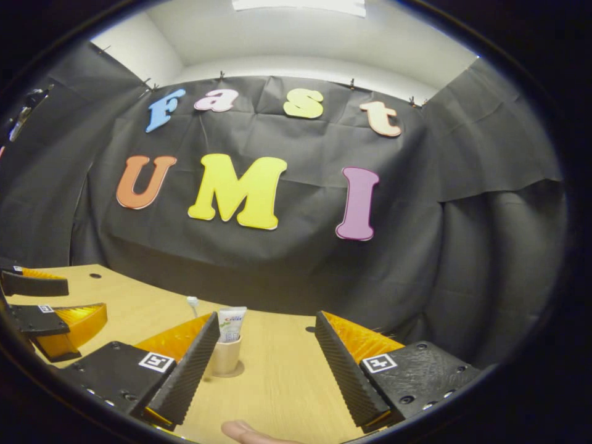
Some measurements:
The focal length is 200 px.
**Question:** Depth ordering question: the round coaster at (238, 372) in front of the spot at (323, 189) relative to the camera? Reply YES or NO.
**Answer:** YES.

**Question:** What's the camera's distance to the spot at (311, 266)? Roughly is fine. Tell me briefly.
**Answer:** It's 70 cm away.

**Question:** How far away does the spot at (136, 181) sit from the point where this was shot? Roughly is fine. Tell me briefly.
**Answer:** Close to 71 cm.

